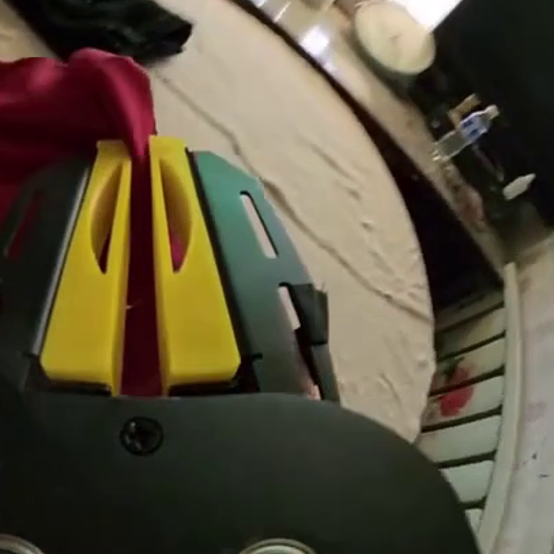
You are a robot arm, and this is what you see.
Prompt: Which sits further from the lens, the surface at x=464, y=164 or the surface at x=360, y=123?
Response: the surface at x=464, y=164

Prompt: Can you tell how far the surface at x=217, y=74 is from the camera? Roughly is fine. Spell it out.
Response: sixty-five centimetres

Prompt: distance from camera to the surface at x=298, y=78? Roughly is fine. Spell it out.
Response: eighty-five centimetres

